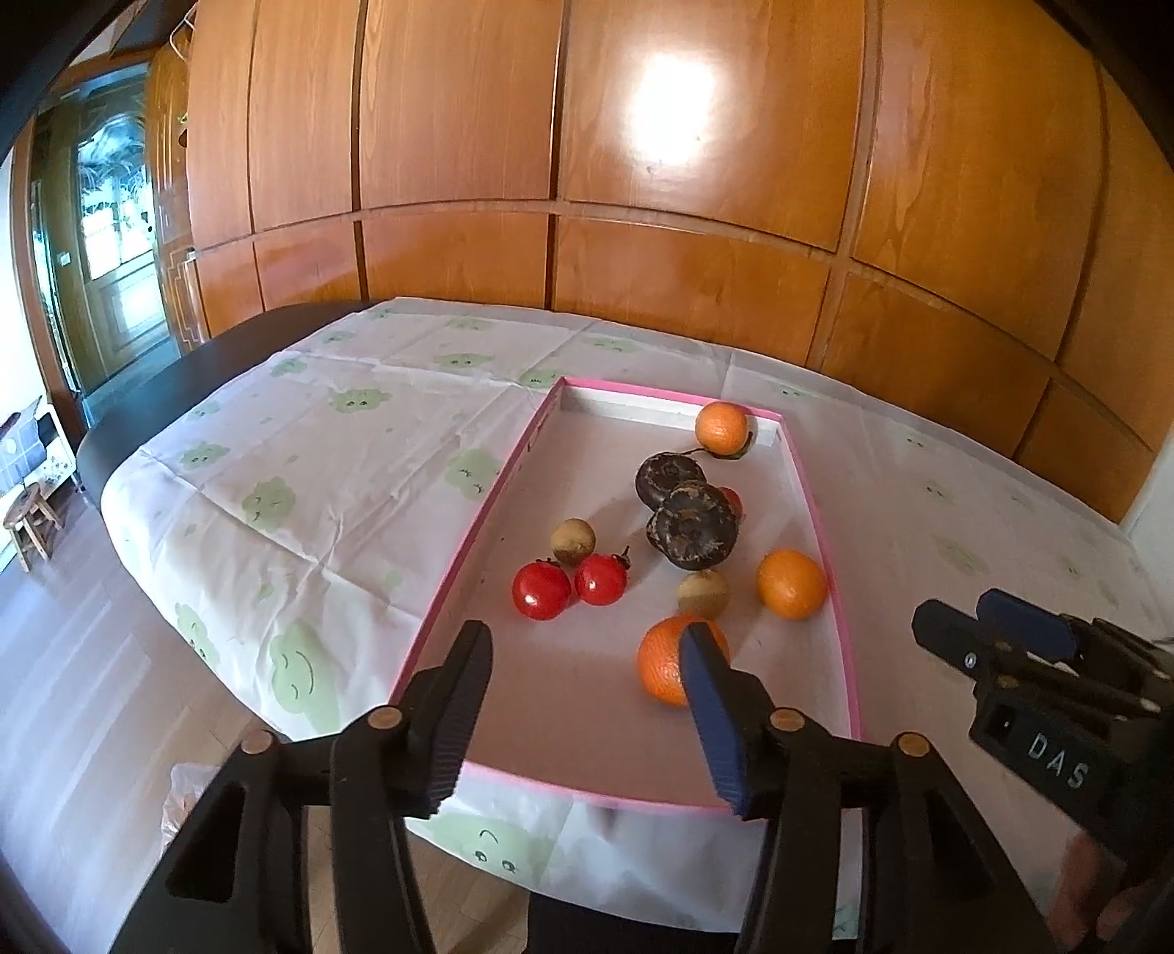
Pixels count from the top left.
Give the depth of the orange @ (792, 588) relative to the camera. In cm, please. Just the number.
20.5
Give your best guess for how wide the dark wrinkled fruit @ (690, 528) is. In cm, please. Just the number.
4.6
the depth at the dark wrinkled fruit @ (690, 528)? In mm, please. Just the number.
231
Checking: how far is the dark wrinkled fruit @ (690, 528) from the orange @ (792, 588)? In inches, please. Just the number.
2.4
